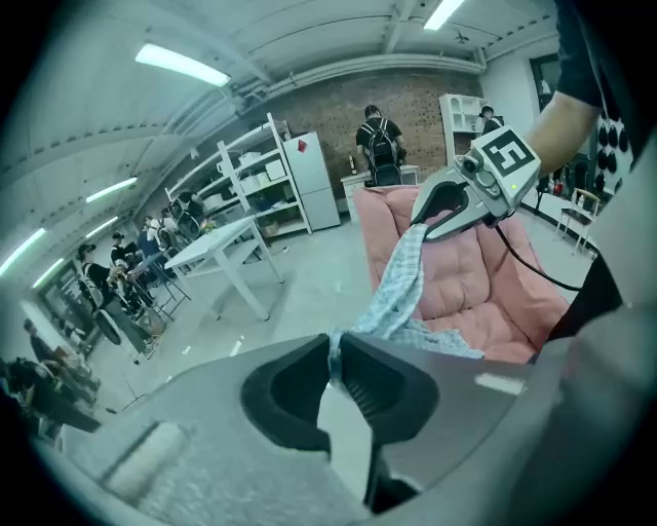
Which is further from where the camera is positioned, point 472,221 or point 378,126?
point 378,126

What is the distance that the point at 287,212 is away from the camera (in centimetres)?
295.3

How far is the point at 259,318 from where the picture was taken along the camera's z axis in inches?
52.79

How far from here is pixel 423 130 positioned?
6.772 ft

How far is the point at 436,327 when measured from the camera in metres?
0.481

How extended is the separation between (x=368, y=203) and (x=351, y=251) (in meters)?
1.421

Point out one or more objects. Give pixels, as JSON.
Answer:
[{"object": "cloth", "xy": [395, 299]}]

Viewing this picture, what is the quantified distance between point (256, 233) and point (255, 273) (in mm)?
903

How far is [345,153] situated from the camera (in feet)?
8.140

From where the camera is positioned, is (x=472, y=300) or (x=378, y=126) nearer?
(x=472, y=300)

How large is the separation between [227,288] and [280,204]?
1.579 m

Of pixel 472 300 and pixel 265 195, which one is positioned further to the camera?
pixel 265 195

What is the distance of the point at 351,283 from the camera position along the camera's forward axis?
1.457m

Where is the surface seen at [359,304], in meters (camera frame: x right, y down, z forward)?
(0.228, 0.387, 1.220)

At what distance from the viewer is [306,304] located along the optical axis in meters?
1.366

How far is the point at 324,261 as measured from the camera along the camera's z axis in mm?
1879

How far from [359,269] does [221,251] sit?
4.102 ft

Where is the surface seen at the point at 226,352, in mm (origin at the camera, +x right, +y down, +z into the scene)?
(-922, 838, 1073)
